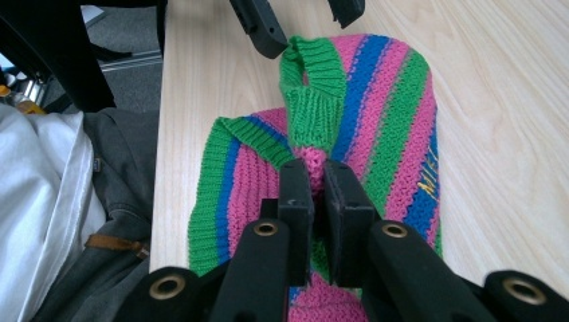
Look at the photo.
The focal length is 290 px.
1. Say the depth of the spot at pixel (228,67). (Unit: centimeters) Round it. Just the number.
26
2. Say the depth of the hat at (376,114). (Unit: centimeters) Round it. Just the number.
16
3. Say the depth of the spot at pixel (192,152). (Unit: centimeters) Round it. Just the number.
21
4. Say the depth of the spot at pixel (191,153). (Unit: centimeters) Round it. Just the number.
21
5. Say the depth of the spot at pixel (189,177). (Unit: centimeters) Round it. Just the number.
20
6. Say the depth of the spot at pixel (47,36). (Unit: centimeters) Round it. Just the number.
38
